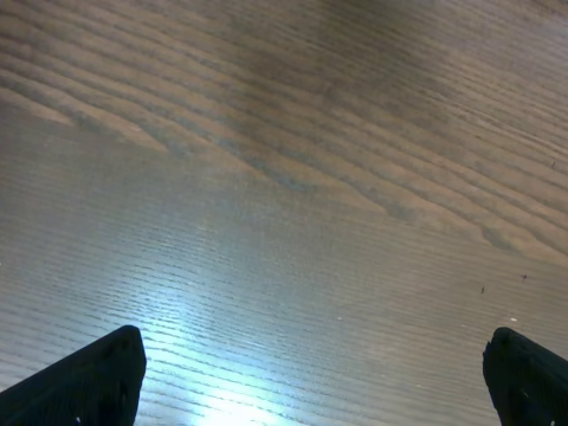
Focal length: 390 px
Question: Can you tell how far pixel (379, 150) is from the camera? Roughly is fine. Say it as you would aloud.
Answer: twenty-eight centimetres

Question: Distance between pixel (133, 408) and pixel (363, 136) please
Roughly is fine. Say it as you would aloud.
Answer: twenty-three centimetres

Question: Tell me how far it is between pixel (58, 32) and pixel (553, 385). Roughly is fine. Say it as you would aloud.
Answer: thirty-one centimetres

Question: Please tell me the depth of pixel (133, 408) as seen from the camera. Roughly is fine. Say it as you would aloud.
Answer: ten centimetres

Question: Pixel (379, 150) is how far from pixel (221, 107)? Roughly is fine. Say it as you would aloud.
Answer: twelve centimetres

